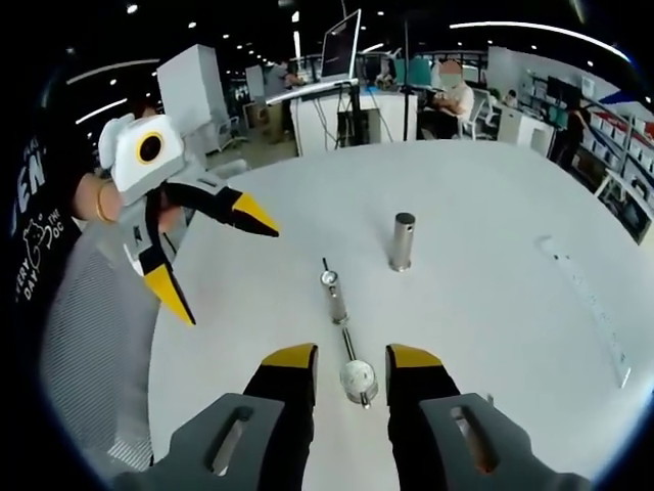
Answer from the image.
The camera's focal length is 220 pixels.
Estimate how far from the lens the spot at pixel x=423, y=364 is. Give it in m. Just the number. 0.077
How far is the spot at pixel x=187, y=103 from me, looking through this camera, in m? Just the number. 2.232
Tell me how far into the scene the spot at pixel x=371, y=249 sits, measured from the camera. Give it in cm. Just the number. 26.4
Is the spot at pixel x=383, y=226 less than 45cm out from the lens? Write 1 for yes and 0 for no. 1
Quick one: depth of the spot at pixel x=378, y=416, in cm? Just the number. 13.3
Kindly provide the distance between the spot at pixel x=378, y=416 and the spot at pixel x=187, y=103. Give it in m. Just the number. 4.100
